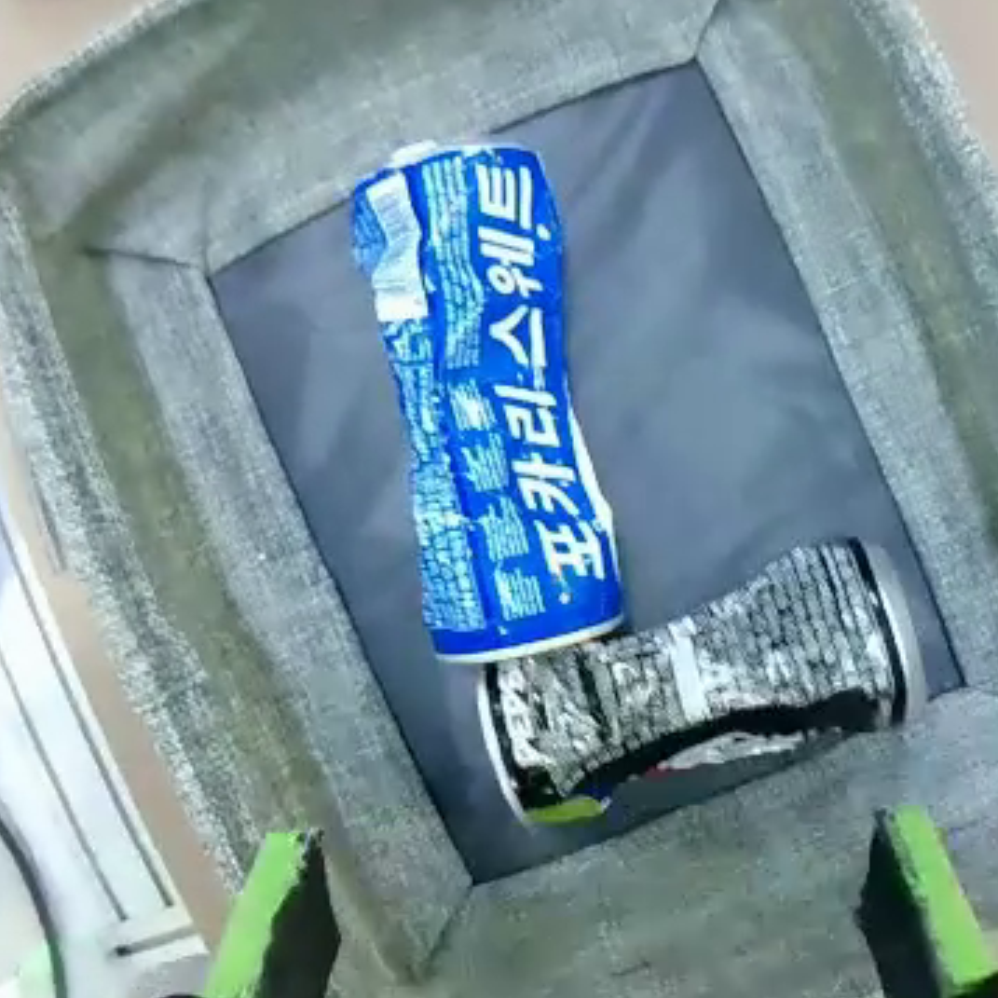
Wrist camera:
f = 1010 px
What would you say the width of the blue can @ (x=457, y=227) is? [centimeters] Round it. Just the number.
4
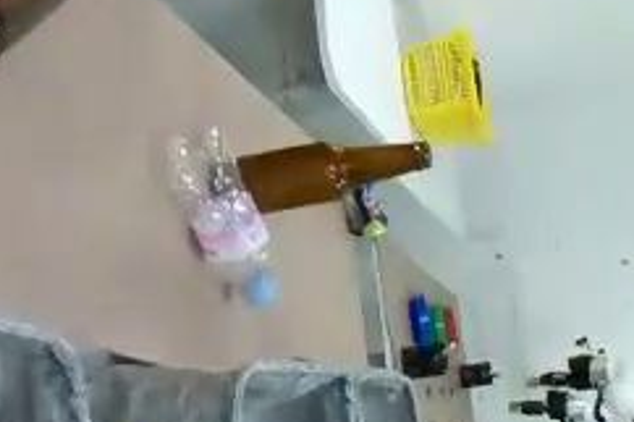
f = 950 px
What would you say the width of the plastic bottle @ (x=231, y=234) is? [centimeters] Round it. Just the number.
6
